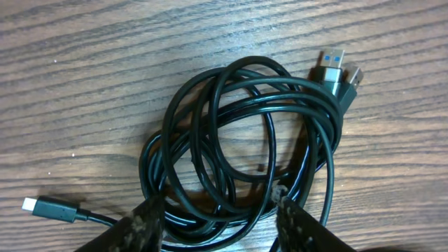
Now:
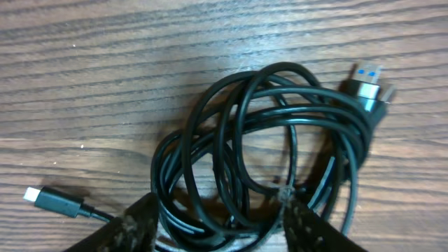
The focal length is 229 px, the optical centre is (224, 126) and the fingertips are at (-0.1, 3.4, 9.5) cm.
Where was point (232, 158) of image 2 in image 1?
[213, 151]
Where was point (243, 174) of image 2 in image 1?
[224, 166]
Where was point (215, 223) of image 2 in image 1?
[204, 213]
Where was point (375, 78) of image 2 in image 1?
[340, 62]
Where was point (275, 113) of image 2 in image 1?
[246, 104]
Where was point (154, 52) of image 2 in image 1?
[131, 59]
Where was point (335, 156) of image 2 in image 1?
[309, 140]
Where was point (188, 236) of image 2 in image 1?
[181, 229]
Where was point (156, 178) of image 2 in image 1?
[145, 178]
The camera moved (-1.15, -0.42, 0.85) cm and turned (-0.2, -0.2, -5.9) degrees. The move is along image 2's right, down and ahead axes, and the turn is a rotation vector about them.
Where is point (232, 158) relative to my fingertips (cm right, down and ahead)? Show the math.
In image 1: (213, 151)
Lens distortion: small
With the camera's turn undone = (213, 151) rotated by (0.2, 0.2, 5.9) degrees = (211, 149)
Disparity in x = 211 − 232 = -21 px
Pixels from centre = 211 − 224 = -13 px
Depth = (focal length × move right − pixels from centre × move ahead) ÷ disparity = (229 × (-1.15) − (-13) × 0.85) ÷ (-21) = (-263.35 − (-11.05)) ÷ (-21) = -252.3 ÷ (-21) = 12.0 cm
Right of the camera = (x − centre x) × depth ÷ focal length = (232 − 224) × 12.0 ÷ 229 = 0.4 cm
Down from the camera = (y − centre y) × depth ÷ focal length = (158 − 126) × 12.0 ÷ 229 = 1.7 cm
Offset = (right, down, depth) − fingertips = (0.4, 1.7, 12.0) − (-0.1, 3.4, 9.5) = (0.5, -1.7, 2.5) cm
Between the fingers? no
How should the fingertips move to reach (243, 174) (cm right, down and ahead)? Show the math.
In image 1: (224, 166)
Lens distortion: small
With the camera's turn undone = (224, 166) rotated by (0.2, 0.2, 5.9) degrees = (221, 165)
Disparity in x = 221 − 243 = -22 px
Pixels from centre = 221 − 224 = -3 px
Depth = (focal length × move right − pixels from centre × move ahead) ÷ disparity = (229 × (-1.15) − (-3) × 0.85) ÷ (-22) = (-263.35 − (-2.55)) ÷ (-22) = -260.8 ÷ (-22) = 11.9 cm
Right of the camera = (x − centre x) × depth ÷ focal length = (243 − 224) × 11.9 ÷ 229 = 1.0 cm
Down from the camera = (y − centre y) × depth ÷ focal length = (174 − 126) × 11.9 ÷ 229 = 2.5 cm
Offset = (right, down, depth) − fingertips = (1.0, 2.5, 11.9) − (-0.1, 3.4, 9.5) = (1.1, -0.9, 2.4) cm
Between the fingers? no
